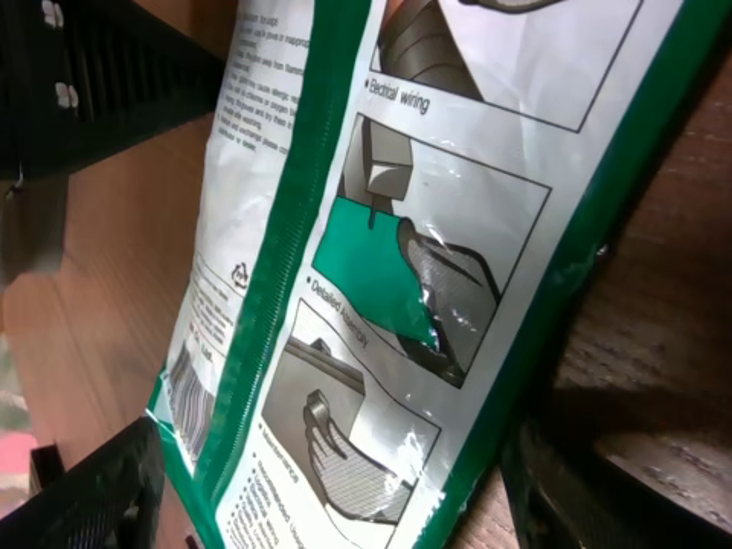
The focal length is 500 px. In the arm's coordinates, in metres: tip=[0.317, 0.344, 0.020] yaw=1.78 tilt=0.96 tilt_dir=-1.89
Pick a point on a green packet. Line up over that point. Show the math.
Green packet: pixel (438, 136)
Spot straight below the gripper: (399, 431)
Gap right in the image ≈ 0.010 m
Gap up in the image ≈ 0.062 m
Image right, in the arm's axes = (cos(yaw), sin(yaw)) = (cos(1.78), sin(1.78)) = (-0.208, 0.978)
Image up, in the arm's axes = (-sin(yaw), cos(yaw)) = (-0.978, -0.208)
Move = gap right × image right + gap up × image up = 0.010 × (-0.208, 0.978) + 0.062 × (-0.978, -0.208) = (-0.063, -0.003) m
Target = tip + move = (0.317, 0.344) + (-0.063, -0.003) = (0.254, 0.341) m
Distance to move = √((-0.063)² + (-0.003)²) = 0.063 m
Lined up before moving (within 0.02 m)? 0.063 ≥ 0.02, so no
